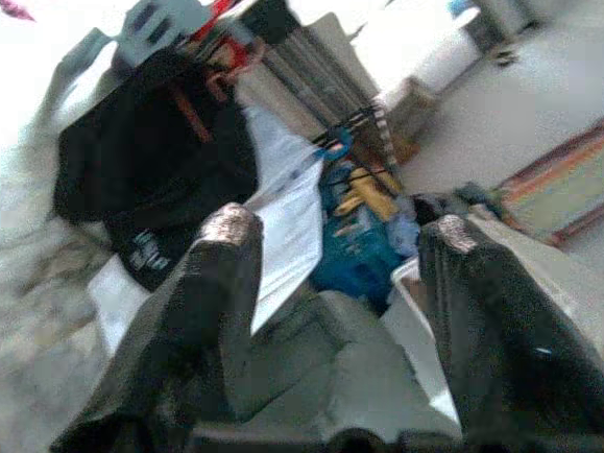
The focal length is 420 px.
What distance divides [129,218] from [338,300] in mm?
546

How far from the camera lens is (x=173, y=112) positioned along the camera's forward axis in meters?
0.799

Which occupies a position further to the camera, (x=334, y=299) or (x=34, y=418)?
(x=334, y=299)

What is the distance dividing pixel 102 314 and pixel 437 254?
1.026 meters

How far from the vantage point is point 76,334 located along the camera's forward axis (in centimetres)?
103.1

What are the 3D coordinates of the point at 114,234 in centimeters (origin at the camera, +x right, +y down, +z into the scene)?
(-36.3, 1.5, 81.8)

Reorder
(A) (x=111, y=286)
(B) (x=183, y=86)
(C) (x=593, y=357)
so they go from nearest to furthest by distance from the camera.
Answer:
(C) (x=593, y=357) → (B) (x=183, y=86) → (A) (x=111, y=286)

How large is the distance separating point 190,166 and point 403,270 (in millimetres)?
662

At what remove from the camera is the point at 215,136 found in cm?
77.7

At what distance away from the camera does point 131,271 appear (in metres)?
0.821

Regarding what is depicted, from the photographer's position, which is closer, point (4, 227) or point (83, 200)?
point (83, 200)

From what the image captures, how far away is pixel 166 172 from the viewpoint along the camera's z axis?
0.790m

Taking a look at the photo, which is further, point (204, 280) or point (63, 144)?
point (63, 144)

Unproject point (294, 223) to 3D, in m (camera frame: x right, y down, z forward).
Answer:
(-0.014, -0.006, 0.846)

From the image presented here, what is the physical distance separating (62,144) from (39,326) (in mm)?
429

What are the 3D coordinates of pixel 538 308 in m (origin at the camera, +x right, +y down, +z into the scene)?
(0.036, 0.012, 0.064)

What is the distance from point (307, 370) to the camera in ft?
3.167

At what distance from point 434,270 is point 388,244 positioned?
3.718ft

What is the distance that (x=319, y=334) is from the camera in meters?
1.005

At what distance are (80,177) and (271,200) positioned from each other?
15.01 inches

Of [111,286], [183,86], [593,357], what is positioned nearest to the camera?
[593,357]

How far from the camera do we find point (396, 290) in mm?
1129

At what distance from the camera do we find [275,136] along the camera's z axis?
2.884 ft
